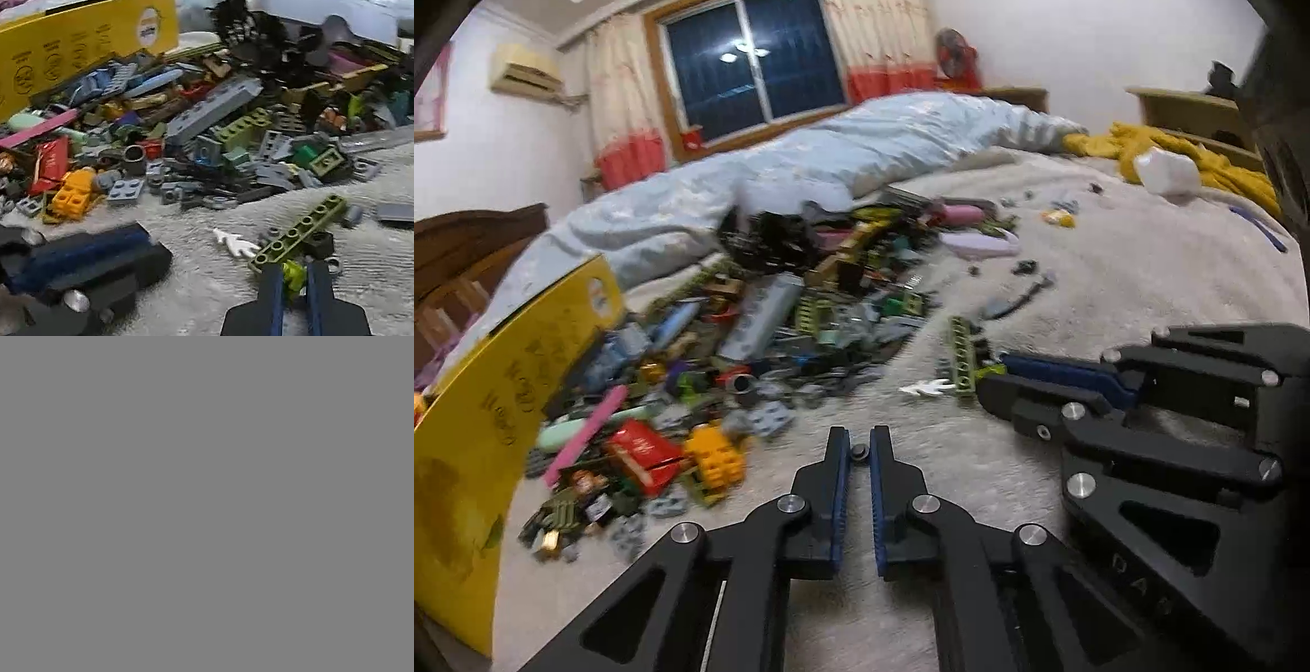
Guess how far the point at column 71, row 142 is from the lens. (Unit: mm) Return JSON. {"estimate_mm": 235}
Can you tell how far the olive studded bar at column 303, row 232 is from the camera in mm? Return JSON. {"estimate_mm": 137}
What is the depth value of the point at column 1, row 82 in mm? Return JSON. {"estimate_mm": 303}
